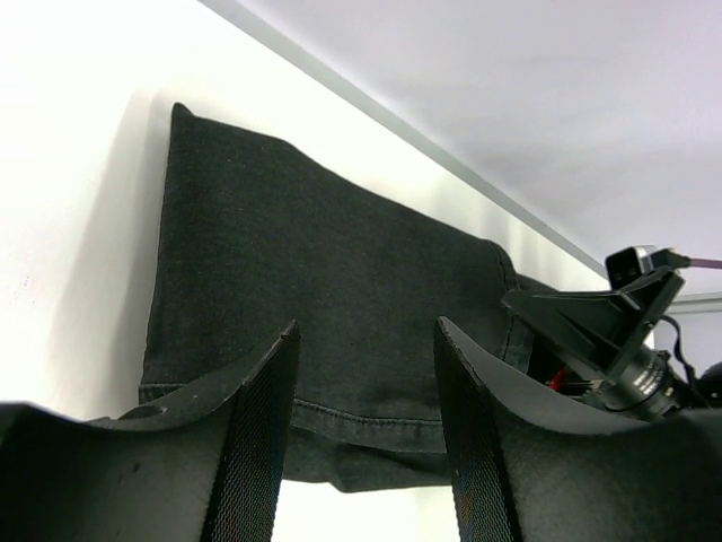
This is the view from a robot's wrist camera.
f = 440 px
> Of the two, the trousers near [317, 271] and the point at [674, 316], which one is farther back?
The point at [674, 316].
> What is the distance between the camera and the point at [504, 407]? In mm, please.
78 millimeters.
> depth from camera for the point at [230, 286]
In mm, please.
232 millimeters.
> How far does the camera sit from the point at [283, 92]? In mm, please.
340 millimeters.
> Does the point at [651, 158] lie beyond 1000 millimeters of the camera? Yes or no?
No.
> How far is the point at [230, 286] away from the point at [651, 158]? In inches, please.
16.8 inches.
